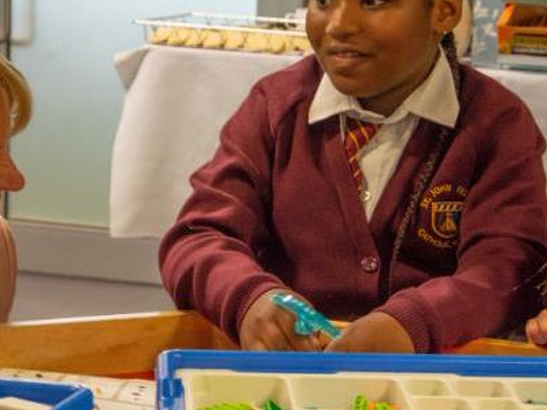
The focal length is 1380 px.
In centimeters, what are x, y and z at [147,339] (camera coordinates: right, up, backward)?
(-13, -14, -142)

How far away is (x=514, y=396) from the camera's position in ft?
3.46

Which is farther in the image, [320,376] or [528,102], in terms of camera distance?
[528,102]

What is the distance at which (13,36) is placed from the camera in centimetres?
404

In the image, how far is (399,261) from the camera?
161 cm

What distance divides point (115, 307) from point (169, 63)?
0.99m

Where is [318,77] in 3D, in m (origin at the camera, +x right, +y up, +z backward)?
(0.06, 0.16, -1.70)

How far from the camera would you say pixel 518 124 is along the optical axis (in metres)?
1.62

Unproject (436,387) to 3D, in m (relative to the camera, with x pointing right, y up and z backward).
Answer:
(0.13, -0.14, -1.07)

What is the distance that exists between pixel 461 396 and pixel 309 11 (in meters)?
0.74

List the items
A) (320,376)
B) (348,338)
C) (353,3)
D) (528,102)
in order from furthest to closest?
(528,102)
(353,3)
(348,338)
(320,376)

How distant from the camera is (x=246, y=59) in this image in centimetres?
291

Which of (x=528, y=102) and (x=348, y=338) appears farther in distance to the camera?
(x=528, y=102)

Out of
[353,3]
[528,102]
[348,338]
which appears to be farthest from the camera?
[528,102]

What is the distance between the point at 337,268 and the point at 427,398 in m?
0.58

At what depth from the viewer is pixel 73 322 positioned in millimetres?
1391

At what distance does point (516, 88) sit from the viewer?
2.74 metres

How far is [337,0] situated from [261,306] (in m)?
0.43

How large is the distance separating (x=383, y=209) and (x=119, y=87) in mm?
2476

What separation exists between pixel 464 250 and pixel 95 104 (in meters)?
2.61

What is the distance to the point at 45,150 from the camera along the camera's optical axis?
4.10 m

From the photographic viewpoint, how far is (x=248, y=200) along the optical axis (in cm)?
163

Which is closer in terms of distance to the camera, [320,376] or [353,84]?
[320,376]
